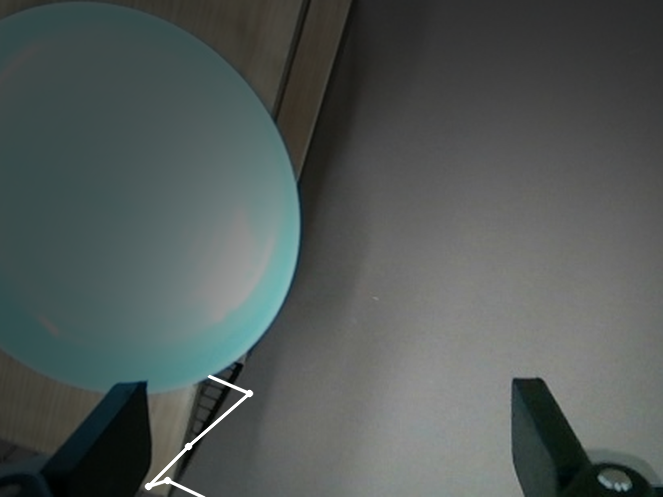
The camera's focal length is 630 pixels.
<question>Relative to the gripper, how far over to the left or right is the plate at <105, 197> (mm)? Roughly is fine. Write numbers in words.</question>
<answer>Left one hundred thirteen millimetres</answer>
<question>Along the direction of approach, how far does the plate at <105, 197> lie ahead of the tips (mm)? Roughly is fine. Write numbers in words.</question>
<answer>One hundred thirty-three millimetres</answer>
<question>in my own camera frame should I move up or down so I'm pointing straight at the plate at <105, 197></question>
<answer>Up</answer>
